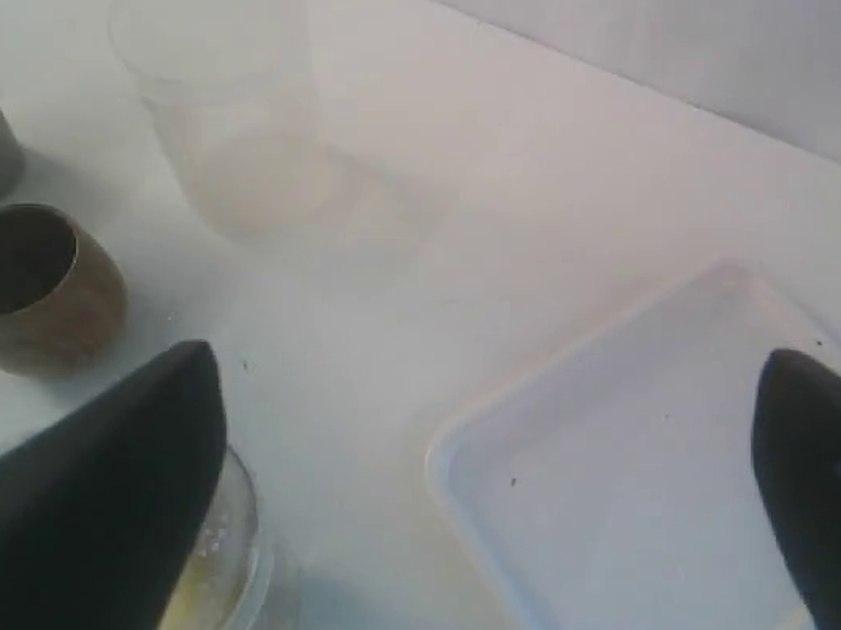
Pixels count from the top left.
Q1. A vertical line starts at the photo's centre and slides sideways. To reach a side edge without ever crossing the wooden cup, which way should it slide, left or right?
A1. right

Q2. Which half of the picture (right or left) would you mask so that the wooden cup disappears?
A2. left

